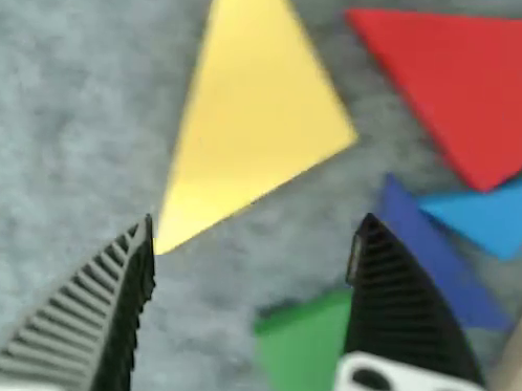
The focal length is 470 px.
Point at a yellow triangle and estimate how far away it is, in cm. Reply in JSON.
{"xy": [264, 118], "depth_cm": 13.6}
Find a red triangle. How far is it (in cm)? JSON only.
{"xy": [462, 70], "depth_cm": 13.5}
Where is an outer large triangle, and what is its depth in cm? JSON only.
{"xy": [476, 309], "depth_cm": 15.6}
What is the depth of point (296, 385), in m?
0.164
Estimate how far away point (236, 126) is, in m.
0.137
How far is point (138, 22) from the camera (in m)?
0.138
